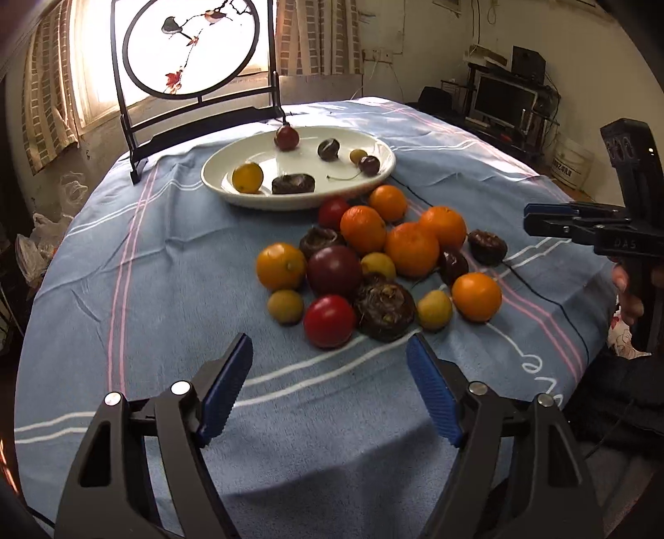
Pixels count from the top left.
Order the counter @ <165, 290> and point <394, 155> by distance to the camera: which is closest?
the counter @ <165, 290>
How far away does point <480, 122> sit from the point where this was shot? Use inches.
about 39.4 in
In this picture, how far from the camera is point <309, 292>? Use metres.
about 0.189 m
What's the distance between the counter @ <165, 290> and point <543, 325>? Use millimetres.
about 319 mm
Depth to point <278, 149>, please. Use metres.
about 0.377 m
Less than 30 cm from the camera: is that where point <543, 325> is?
yes
